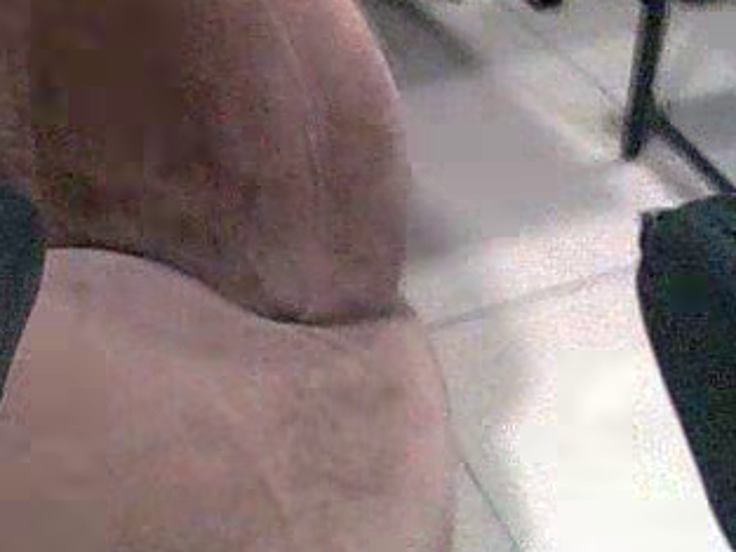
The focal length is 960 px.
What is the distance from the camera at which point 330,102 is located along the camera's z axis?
0.643m

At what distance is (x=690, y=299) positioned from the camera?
96 mm

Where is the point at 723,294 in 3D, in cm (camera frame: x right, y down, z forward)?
(3.1, 0.1, 9.0)

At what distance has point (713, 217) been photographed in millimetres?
94

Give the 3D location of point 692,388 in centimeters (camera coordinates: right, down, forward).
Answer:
(3.1, 1.0, 9.8)

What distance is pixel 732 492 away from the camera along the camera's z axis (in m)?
0.092

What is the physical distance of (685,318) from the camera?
9.7 cm

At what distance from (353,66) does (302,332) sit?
0.211m

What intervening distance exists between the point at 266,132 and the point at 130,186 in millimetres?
154

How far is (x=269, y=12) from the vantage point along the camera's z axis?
25.41 inches

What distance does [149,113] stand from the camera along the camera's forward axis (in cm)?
70.6

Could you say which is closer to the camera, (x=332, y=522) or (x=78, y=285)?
(x=332, y=522)

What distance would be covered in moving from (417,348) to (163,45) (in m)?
0.297

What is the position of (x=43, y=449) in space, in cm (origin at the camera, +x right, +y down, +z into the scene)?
(-21.5, 11.5, 63.7)

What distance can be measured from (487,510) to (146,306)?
1.597 feet

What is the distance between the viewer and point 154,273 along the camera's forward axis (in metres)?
0.795

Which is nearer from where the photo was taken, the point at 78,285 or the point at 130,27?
the point at 130,27

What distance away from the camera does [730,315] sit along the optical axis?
3.49 inches

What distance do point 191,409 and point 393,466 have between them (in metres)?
0.142

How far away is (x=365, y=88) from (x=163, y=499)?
0.296 meters
